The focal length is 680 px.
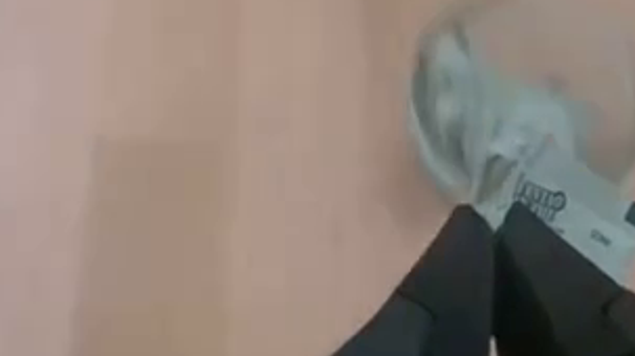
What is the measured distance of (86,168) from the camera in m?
0.236

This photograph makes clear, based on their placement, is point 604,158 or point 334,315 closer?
point 604,158

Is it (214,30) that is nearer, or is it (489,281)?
(489,281)

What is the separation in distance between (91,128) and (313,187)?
0.254ft

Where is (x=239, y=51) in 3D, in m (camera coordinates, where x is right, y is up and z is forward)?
(-0.027, 0.045, 0.246)

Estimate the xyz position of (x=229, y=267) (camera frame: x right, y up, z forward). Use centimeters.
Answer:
(-2.7, -2.8, 22.1)

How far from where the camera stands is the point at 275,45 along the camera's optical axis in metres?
0.246

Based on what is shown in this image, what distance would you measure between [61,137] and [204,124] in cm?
4.7

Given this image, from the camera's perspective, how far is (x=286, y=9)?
25.0 cm

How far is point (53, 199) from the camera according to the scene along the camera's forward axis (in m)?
0.233

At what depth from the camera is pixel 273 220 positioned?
0.225 meters

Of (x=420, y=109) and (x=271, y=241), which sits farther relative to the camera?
(x=271, y=241)

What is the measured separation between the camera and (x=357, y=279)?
0.217 metres

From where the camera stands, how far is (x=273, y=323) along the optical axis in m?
0.215

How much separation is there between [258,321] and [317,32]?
102 mm

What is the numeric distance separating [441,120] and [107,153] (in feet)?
0.380

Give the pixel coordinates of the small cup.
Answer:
(535, 105)

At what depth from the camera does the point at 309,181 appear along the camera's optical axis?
0.228 m
